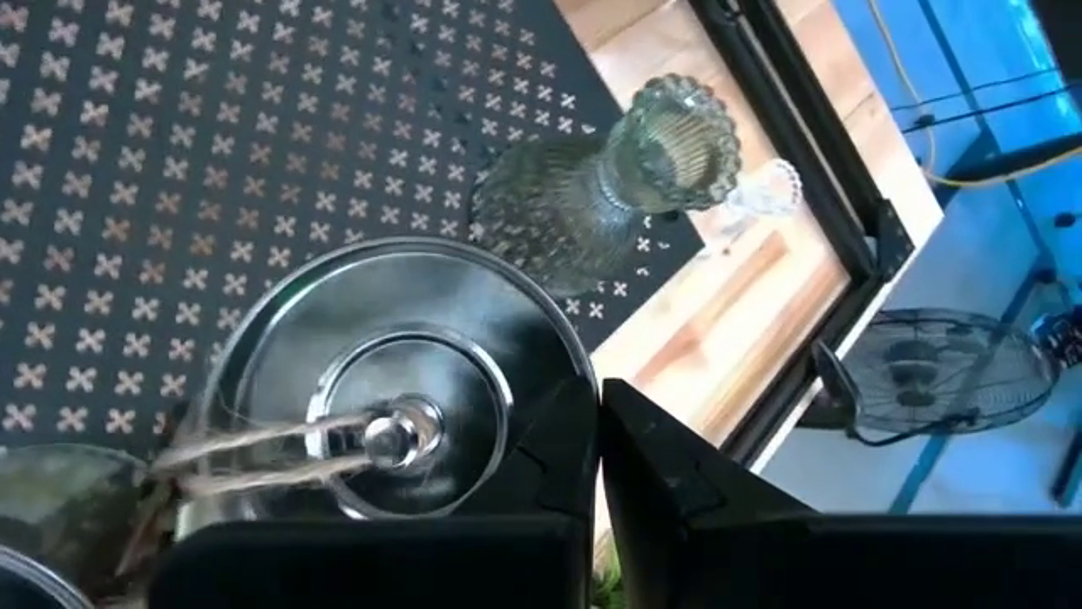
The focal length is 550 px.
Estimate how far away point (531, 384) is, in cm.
12.0
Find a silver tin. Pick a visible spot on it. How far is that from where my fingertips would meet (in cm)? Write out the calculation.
Where the fingertips would meet: at (604, 398), depth: about 10.9 cm
Silver tin: at (408, 320), depth: about 12.4 cm
Forward = object depth - fingertip depth = 12.4 - 10.9 = 1.5 cm
Right of the fingertips: about -4.3 cm
Down from the fingertips: about -1.5 cm
Total distance = sqrt(forward^2 + right^2 + down^2) = sqrt(1.5^2 + (-4.3)^2 + (-1.5)^2) = 4.8 cm
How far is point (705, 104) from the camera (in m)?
0.17
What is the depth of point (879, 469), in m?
1.81
